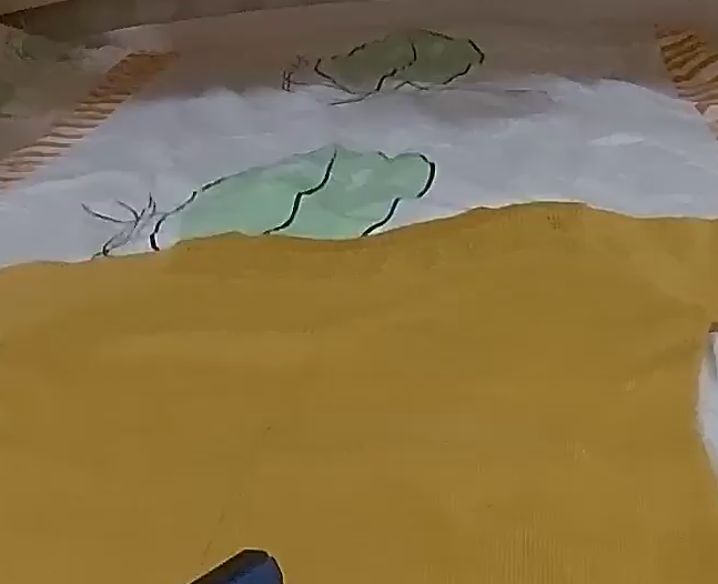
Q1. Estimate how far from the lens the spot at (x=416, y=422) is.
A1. Approximately 35.7 centimetres.

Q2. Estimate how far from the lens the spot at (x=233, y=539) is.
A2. Approximately 30.0 centimetres.

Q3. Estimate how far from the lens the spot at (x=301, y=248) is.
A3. Approximately 58.9 centimetres.

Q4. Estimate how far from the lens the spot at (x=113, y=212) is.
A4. Approximately 77.0 centimetres.

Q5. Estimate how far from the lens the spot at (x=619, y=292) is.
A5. Approximately 44.7 centimetres.

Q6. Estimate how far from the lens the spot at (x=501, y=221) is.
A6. Approximately 56.7 centimetres.

